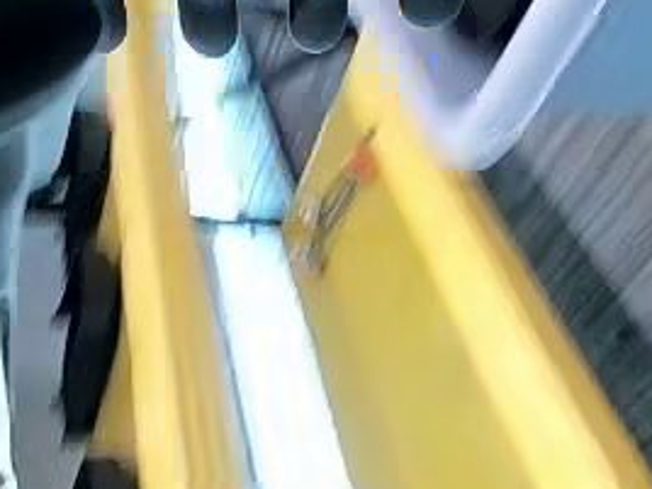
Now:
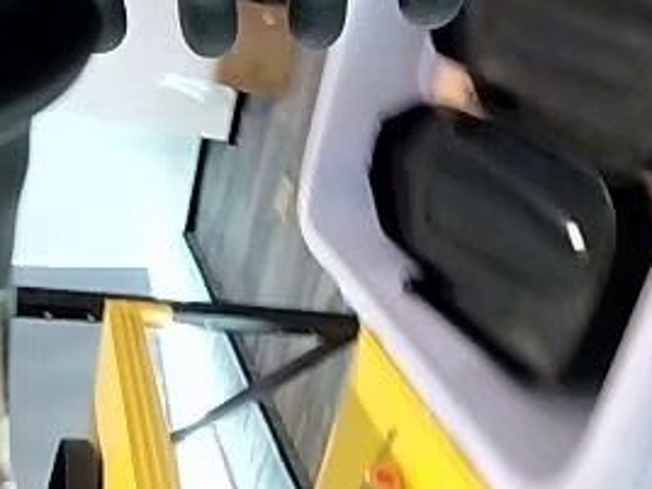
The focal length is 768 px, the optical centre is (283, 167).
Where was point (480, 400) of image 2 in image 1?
[426, 75]
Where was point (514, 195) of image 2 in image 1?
out of view
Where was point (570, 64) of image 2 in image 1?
out of view
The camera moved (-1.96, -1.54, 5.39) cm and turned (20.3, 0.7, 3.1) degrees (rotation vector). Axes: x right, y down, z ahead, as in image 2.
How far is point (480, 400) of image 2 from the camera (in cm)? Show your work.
Match in image 1: (426, 75)
Lens distortion: small
Without the rotation = (426, 75) rotated by (-20.3, -0.7, -3.1) degrees = (421, 343)
Shift in x = 421 - 480 = -59 px
Pixels from centre = 421 - 283 = 138 px
Depth = (focal length * move right - pixels from centre * move ahead) / shift = (768 * (-1.96) - 138 * 5.39) / (-59) = (-1505.28 - 743.82) / (-59) = -2249.1 / (-59) = 38.1 cm
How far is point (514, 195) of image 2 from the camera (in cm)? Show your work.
Match in image 1: out of view, so can't triangulate
Estimated depth ~ 43.9 cm
